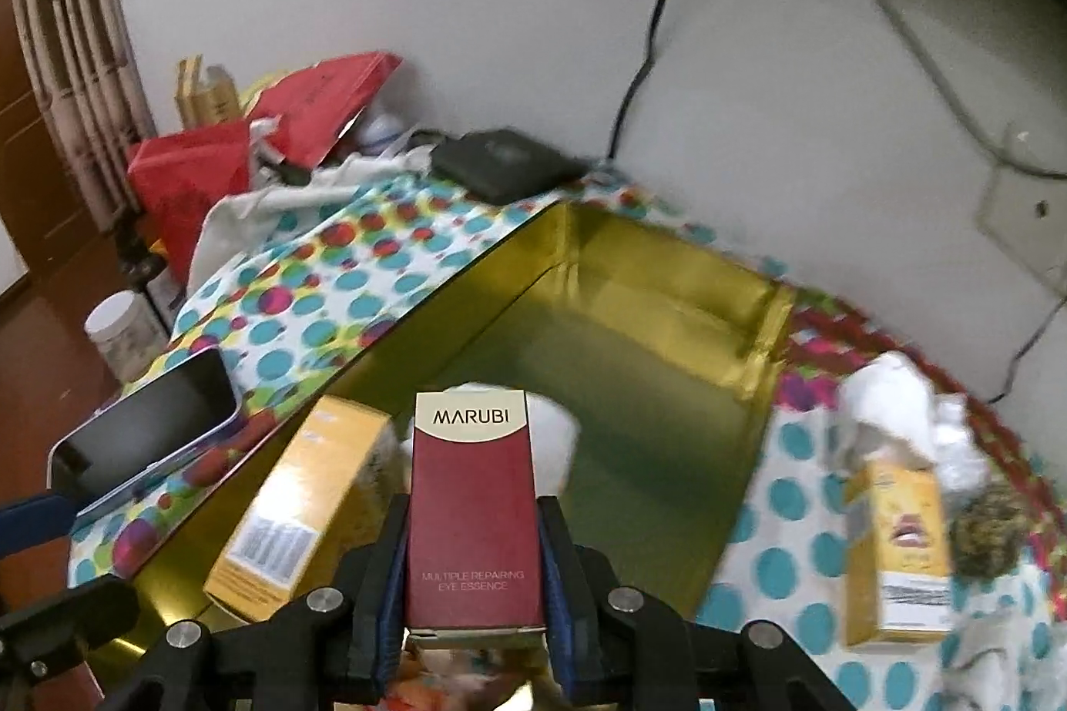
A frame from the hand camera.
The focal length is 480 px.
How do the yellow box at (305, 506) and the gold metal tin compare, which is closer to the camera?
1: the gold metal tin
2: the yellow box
2
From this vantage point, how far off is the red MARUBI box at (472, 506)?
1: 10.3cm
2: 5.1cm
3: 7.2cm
1
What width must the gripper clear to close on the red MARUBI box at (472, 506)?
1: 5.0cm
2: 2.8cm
2
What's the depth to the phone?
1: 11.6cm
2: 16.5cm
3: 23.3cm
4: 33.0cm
3
